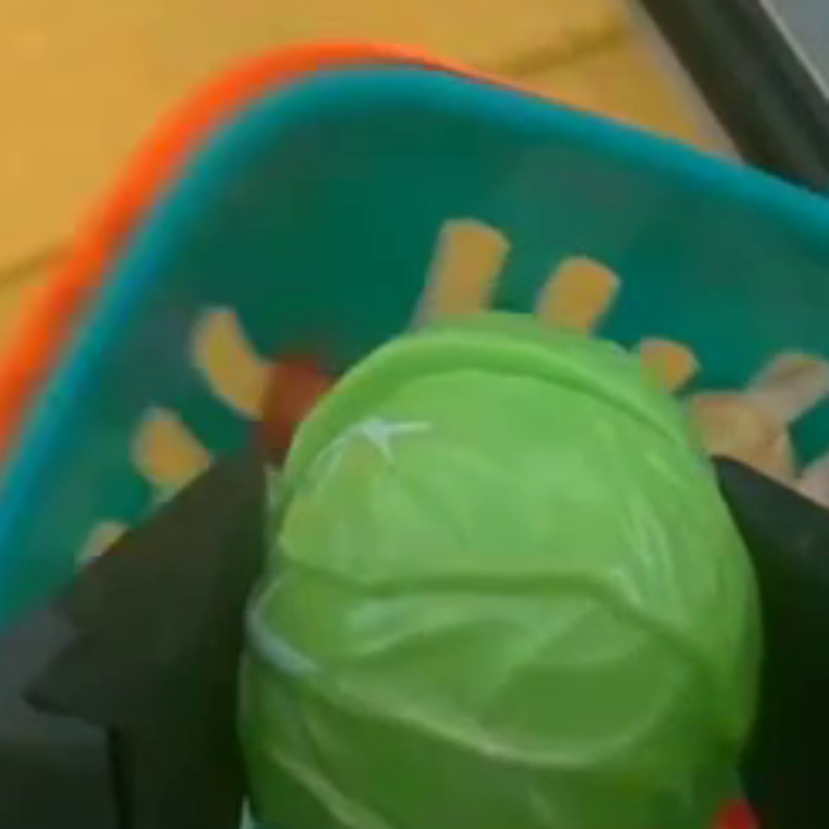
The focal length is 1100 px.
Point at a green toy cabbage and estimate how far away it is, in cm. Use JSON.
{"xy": [503, 638], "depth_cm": 7.3}
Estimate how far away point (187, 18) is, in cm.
32.1
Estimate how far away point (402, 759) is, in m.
0.07
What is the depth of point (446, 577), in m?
0.07
